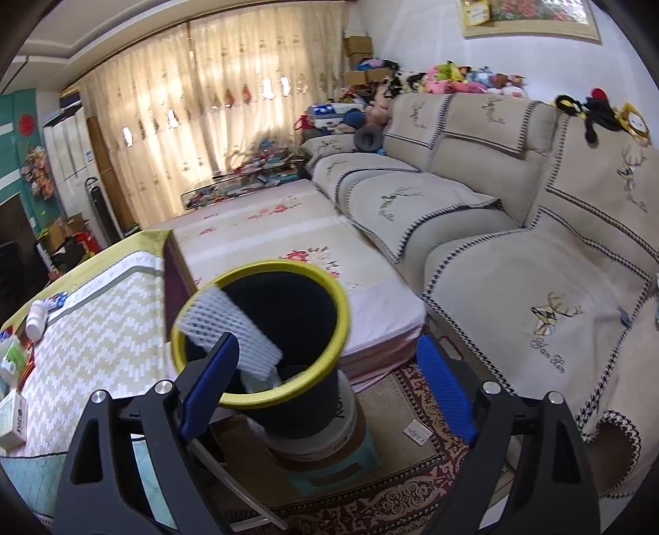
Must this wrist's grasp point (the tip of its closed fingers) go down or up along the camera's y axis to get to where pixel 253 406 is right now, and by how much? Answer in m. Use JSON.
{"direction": "down", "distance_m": 0.089}

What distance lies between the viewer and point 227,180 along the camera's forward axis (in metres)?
2.29

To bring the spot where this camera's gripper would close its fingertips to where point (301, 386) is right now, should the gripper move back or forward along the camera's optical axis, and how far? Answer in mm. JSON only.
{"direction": "forward", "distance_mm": 84}

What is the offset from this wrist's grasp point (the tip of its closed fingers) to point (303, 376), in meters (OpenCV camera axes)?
(-0.023, 0.063, 0.092)

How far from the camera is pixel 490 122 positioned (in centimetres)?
88.9

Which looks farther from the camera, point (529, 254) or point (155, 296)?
point (529, 254)

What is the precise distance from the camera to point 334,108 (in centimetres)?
185.7

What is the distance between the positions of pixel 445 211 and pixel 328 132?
1.54 m

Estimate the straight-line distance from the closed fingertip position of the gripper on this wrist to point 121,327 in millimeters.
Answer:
275

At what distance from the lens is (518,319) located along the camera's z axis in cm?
45.8

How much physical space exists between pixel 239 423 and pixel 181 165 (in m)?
2.63

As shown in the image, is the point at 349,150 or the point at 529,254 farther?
the point at 349,150

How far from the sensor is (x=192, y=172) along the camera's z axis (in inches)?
94.00

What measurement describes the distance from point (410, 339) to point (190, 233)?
5.613ft

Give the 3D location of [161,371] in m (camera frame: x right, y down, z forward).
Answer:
(-0.163, 0.101, 0.196)

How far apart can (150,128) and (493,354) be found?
124.66 inches

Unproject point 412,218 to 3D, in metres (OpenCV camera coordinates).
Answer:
(0.305, -0.183, 0.859)

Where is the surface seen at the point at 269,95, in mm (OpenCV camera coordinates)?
(-603, -1820, 2135)

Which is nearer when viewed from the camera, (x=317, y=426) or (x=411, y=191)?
(x=317, y=426)

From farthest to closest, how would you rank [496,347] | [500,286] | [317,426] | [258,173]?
1. [258,173]
2. [500,286]
3. [496,347]
4. [317,426]

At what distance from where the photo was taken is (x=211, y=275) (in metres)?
1.23

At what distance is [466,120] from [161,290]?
148.6 centimetres

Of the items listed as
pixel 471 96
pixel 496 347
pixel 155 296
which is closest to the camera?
pixel 155 296

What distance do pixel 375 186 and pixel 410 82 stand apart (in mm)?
1216

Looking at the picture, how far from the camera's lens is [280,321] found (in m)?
0.42

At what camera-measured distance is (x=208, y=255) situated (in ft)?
4.63

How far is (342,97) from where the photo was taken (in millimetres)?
2153
